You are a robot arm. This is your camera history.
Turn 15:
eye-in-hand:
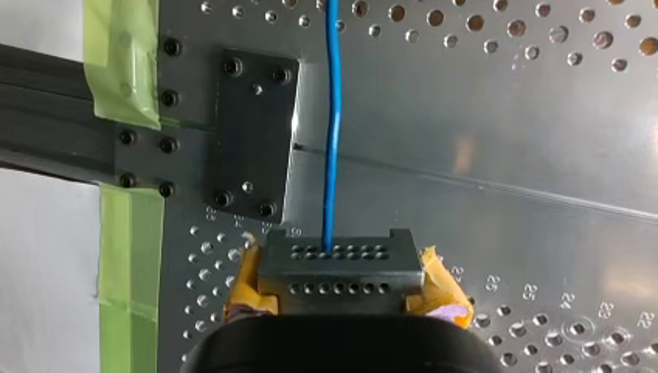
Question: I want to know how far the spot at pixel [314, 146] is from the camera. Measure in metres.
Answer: It's about 0.276 meters away.

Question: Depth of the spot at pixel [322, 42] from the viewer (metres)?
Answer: It's roughly 0.258 meters from the lens.

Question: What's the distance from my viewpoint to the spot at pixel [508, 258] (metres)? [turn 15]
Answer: 0.261 meters or so.

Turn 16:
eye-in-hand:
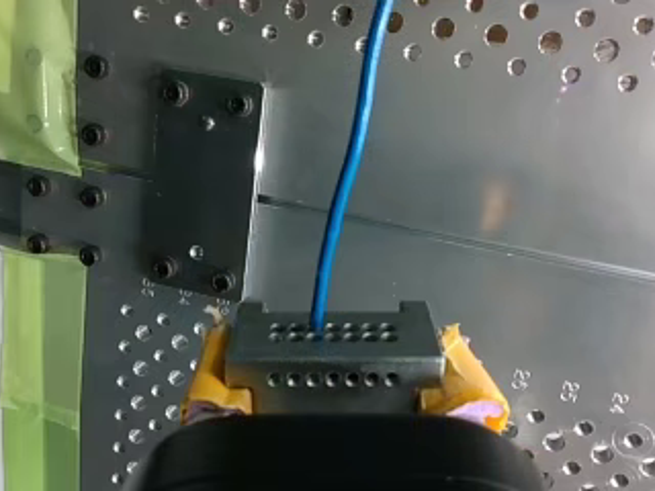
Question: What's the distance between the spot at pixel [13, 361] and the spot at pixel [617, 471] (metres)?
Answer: Straight line: 0.307 meters.

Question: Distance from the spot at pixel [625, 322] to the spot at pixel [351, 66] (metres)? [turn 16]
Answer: They're about 0.151 meters apart.

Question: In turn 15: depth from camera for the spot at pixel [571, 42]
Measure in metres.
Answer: Looks like 0.226 meters.

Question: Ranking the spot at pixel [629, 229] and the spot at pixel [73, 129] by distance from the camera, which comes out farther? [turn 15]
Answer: The spot at pixel [73, 129] is the more distant one.

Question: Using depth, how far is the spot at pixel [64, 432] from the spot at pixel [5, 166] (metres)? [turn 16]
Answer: Close to 0.147 meters.

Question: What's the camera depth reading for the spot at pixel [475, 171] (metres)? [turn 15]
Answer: 0.254 meters from the camera.

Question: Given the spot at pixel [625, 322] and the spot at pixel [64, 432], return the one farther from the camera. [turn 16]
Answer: The spot at pixel [64, 432], I'd say.

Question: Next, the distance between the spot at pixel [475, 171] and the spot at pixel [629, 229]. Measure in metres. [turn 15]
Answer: Just about 0.081 meters.

